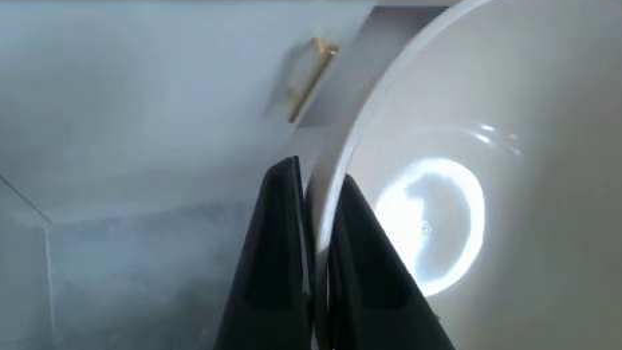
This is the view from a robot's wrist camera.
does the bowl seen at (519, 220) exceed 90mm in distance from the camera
yes
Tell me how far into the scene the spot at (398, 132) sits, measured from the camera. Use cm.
roughly 15.3cm
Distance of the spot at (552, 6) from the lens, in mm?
roughly 123mm
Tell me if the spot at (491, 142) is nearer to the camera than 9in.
yes
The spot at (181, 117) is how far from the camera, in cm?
roughly 48.8cm
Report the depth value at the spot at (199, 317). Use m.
roughly 0.919m
